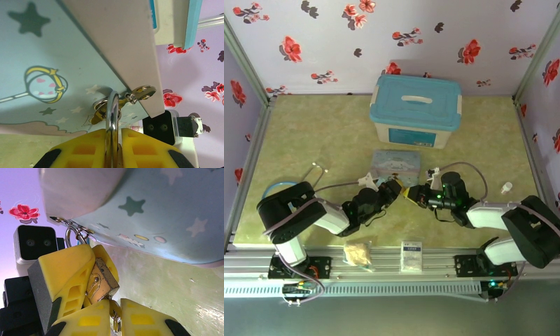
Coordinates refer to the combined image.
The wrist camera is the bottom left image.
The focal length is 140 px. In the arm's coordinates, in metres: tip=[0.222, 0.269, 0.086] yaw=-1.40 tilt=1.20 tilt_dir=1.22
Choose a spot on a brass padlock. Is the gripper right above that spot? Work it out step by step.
Brass padlock: at (101, 282)
Going straight down, the gripper lands at: (191, 292)
Offset right in the image: about 0.002 m
Offset up in the image: about 0.018 m
Image right, in the arm's axes = (cos(yaw), sin(yaw)) = (cos(-1.40), sin(-1.40)) = (0.170, -0.985)
Image up, in the arm's axes = (-sin(yaw), cos(yaw)) = (0.985, 0.170)
Move = offset right * image right + offset up * image up = 0.002 * (0.170, -0.985) + 0.018 * (0.985, 0.170) = (0.018, 0.001) m
New position = tip + move = (0.222, 0.269) + (0.018, 0.001) = (0.240, 0.270) m
Length of the move = sqrt(0.018^2 + 0.001^2) = 0.018 m
Lined up (within 0.02 m)? 0.018 < 0.02, so yes
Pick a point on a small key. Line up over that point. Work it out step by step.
Small key: at (114, 307)
Going straight down, the gripper lands at: (191, 292)
Offset right in the image: about 0.005 m (measured in the arm's xy plane; from this camera angle, the point appears left of the landing spot)
Offset up in the image: about 0.001 m
Image right, in the arm's axes = (cos(yaw), sin(yaw)) = (cos(-1.40), sin(-1.40)) = (0.170, -0.985)
Image up, in the arm's axes = (-sin(yaw), cos(yaw)) = (0.985, 0.170)
Move = offset right * image right + offset up * image up = 0.005 * (0.170, -0.985) + 0.001 * (0.985, 0.170) = (0.002, -0.005) m
New position = tip + move = (0.222, 0.269) + (0.002, -0.005) = (0.224, 0.264) m
Length of the move = sqrt(0.002^2 + (-0.005)^2) = 0.005 m
Lined up before moving (within 0.02 m)? 0.005 < 0.02, so yes
